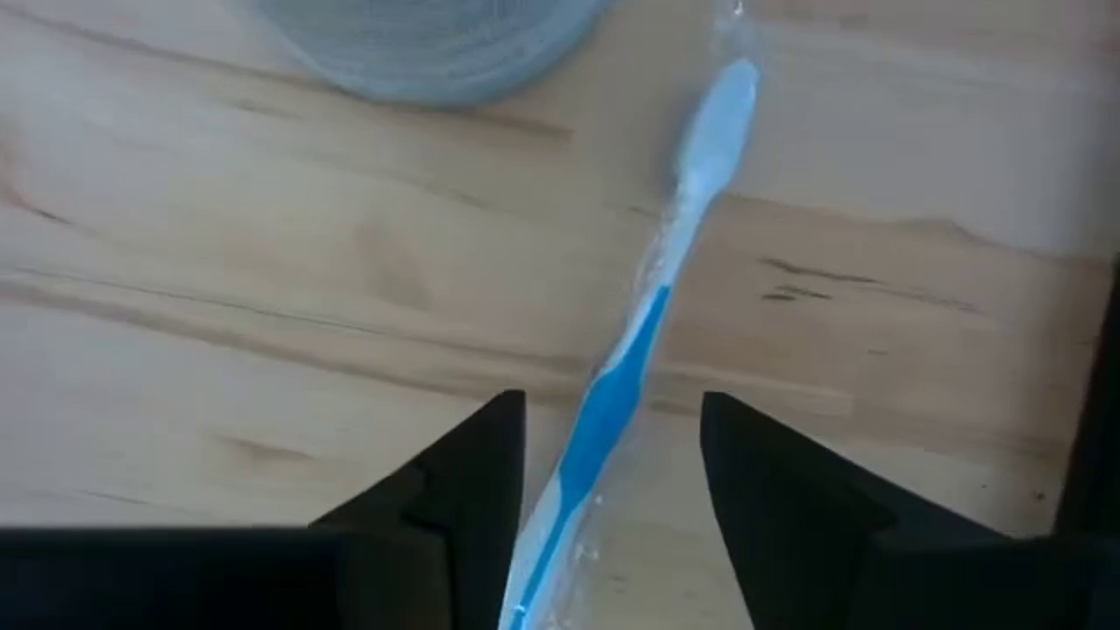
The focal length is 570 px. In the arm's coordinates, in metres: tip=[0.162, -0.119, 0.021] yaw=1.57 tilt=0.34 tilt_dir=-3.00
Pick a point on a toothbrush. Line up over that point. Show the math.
Toothbrush: pixel (713, 142)
Spot straight below the gripper: (608, 388)
Error right in the picture ~ 0.025 m
Error up in the picture ~ 0.060 m
Picture right, in the arm's axes = (cos(yaw), sin(yaw)) = (cos(1.57), sin(1.57)) = (0.001, 1.000)
Picture up, in the arm's axes = (-sin(yaw), cos(yaw)) = (-1.000, 0.001)
Move = error right * picture right + error up * picture up = 0.025 * (0.001, 1.000) + 0.060 * (-1.000, 0.001) = (-0.060, 0.025) m
Target = tip + move = (0.162, -0.119) + (-0.060, 0.025) = (0.102, -0.094) m
Length of the move = sqrt((-0.060)**2 + 0.025**2) = 0.065 m
Lined up already (within 0.02 m)? 0.065 >= 0.02, so no
